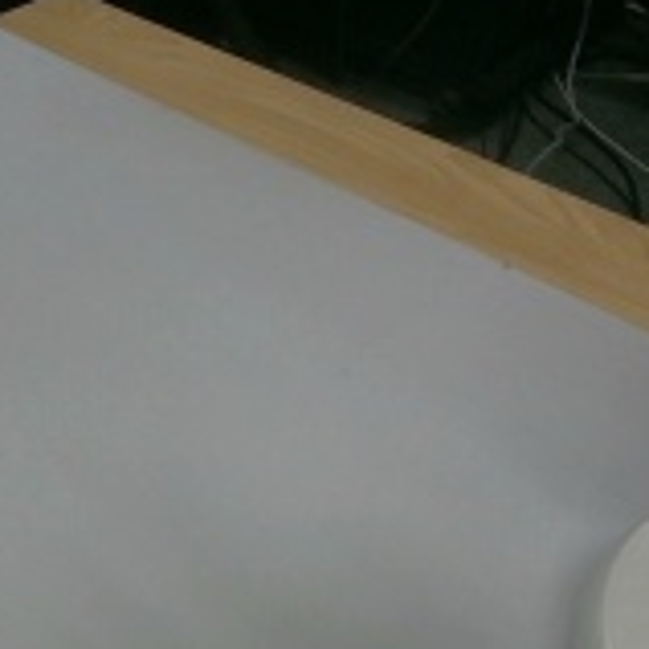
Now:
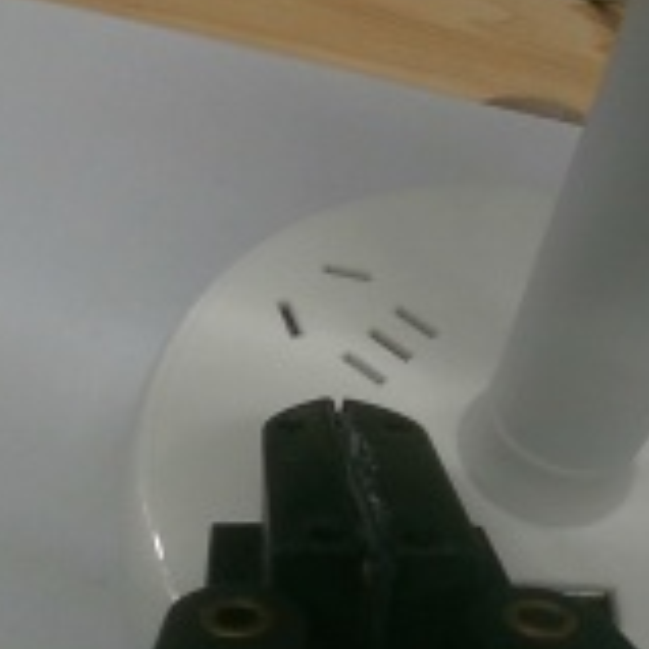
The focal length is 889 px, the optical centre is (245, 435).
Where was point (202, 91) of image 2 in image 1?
[640, 370]
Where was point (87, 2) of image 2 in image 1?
[555, 274]
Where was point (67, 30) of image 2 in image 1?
[553, 305]
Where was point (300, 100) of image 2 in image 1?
out of view
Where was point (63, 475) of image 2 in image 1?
[525, 594]
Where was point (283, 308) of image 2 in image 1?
out of view
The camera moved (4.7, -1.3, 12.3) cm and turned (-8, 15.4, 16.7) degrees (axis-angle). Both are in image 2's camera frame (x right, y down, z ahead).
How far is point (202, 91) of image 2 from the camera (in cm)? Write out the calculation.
In image 1: (640, 370)
Lens distortion: small
With the camera's turn undone = (640, 370) rotated by (8, -15.4, -16.7) degrees = (338, 181)
Parallax in x = 338 - 202 = 136 px
Pixels from centre = 338 - 245 = 93 px
Depth = (focal length * move right - pixels from centre * move ahead) / parallax = (889 * 4.7 - 93 * 12.3) / 136 = (4178.3 - 1143.9) / 136 = 3034.4 / 136 = 22.3 cm
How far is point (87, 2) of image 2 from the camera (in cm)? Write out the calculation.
In image 1: (555, 274)
Lens distortion: small
With the camera's turn undone = (555, 274) rotated by (8, -15.4, -16.7) degrees = (239, 105)
Parallax in x = 239 - 87 = 152 px
Pixels from centre = 239 - 245 = -6 px
Depth = (focal length * move right - pixels from centre * move ahead) / parallax = (889 * 4.7 - (-6) * 12.3) / 152 = (4178.3 - (-73.8)) / 152 = 4252.1 / 152 = 28.0 cm
